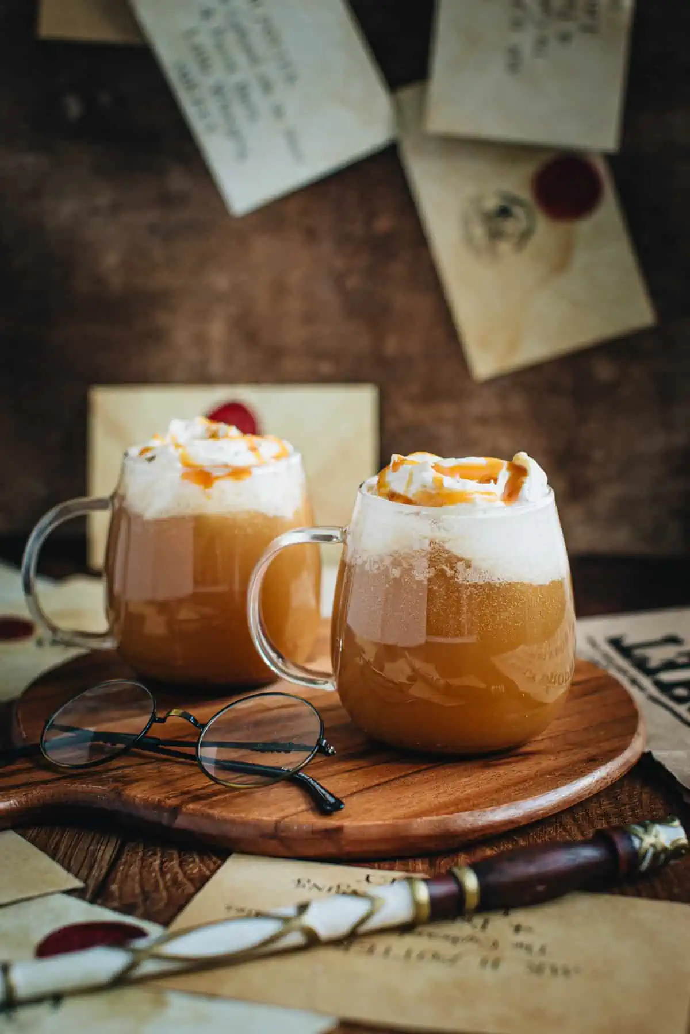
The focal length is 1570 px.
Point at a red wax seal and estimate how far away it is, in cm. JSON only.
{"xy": [88, 938], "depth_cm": 52.3}
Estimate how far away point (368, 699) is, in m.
0.602
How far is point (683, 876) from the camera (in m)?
0.554
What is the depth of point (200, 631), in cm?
65.0
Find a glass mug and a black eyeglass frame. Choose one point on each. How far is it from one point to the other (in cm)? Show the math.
Glass mug: pixel (441, 622), depth ≈ 58.0 cm
Black eyeglass frame: pixel (204, 728), depth ≈ 61.3 cm
Gap in the image plane ≈ 10.1 cm
Depth gap = 61.3 − 58.0 = 3.3 cm
Distance = √(gap in the image plane² + depth gap²) = √(10.1² + 3.3²) = 10.6 cm
